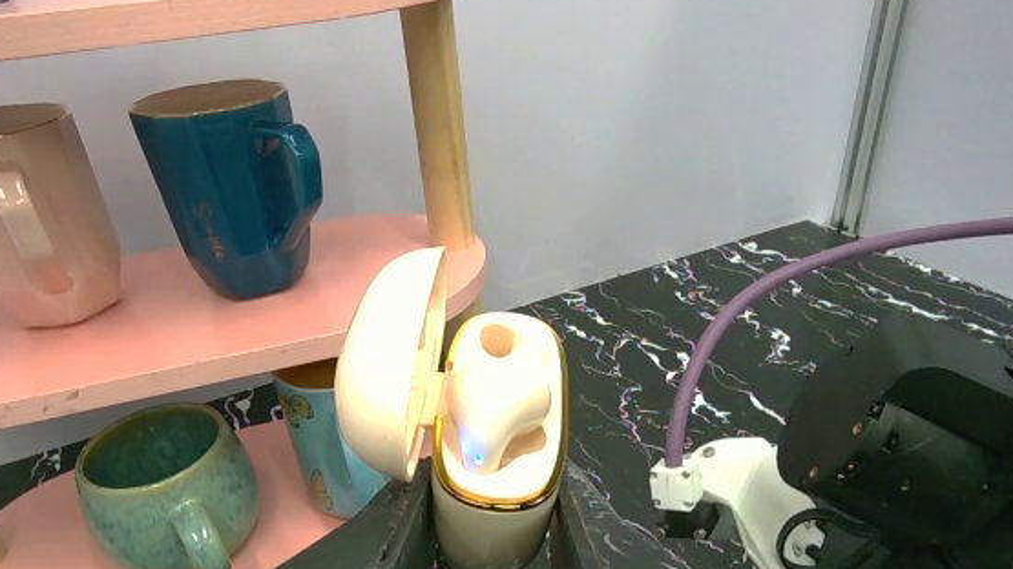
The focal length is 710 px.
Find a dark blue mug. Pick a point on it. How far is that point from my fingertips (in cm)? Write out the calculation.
Where the fingertips would meet: pixel (491, 480), depth ~ 14.9 cm
Dark blue mug: pixel (232, 163), depth ~ 36.9 cm
Forward = object depth - fingertip depth = 36.9 - 14.9 = 22.0 cm
Right of the fingertips ~ -13.8 cm
Down from the fingertips ~ -13.7 cm
Straight-line distance = sqrt(forward**2 + right**2 + down**2) = sqrt(22.0**2 + (-13.8)**2 + (-13.7)**2) = 29.4 cm
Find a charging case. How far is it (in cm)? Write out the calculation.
Position in the image: (491, 518)
Edge pixels: (367, 289), (552, 507)
Size in the image = sqrt((552 - 367)**2 + (507 - 289)**2) = 286 px
Actual size ~ 5.0 cm
Depth = focal length * actual size / size in the image = 710 * 5.0 / 286 = 12.4 cm
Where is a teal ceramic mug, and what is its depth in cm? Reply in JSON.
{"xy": [167, 489], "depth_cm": 41.6}
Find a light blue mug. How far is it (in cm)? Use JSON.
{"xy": [325, 458], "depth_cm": 46.5}
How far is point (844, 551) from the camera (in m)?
0.311
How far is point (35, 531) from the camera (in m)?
0.513
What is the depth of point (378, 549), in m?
0.094
